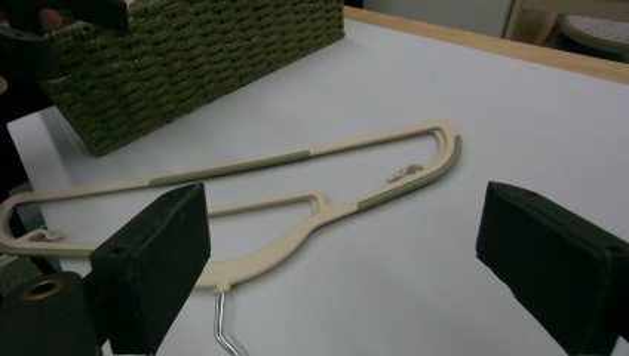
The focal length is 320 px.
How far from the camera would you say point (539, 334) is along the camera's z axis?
175 millimetres

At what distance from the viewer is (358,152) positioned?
30.1 centimetres

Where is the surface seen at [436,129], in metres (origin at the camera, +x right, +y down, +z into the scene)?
(0.115, -0.045, 0.302)

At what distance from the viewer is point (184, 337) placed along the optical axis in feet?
0.643

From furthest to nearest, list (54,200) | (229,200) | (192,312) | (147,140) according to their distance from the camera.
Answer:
(147,140)
(54,200)
(229,200)
(192,312)

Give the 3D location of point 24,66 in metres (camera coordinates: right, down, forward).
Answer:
(-0.150, -0.058, 0.166)

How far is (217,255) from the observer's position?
0.775ft

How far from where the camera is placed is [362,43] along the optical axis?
46.8cm

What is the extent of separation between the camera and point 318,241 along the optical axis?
0.235 meters

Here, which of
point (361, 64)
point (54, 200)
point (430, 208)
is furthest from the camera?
point (361, 64)

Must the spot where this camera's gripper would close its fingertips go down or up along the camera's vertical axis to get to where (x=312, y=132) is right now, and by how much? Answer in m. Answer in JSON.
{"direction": "up", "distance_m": 0.052}

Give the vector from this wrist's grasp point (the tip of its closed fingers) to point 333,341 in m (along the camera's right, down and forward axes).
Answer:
(0.002, 0.088, 0.072)

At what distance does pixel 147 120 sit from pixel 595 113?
45.0 cm

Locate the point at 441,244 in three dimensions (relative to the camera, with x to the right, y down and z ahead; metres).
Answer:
(0.088, 0.046, 0.221)

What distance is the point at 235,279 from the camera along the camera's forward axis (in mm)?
217

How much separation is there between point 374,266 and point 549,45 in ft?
6.275

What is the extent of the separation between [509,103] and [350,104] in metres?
0.162

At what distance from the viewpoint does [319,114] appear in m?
0.351

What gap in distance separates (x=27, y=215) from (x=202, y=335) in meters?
0.226

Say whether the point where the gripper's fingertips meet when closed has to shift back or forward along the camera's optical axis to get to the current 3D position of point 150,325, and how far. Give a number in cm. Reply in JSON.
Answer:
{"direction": "back", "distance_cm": 4.8}

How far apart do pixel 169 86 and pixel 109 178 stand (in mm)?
116

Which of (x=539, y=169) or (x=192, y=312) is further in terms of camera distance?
(x=539, y=169)

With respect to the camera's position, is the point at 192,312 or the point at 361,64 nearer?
the point at 192,312

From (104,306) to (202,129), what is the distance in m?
0.318

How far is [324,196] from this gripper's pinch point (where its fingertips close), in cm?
14.9

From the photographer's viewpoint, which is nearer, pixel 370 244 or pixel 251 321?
pixel 251 321

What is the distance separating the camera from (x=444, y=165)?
266 millimetres
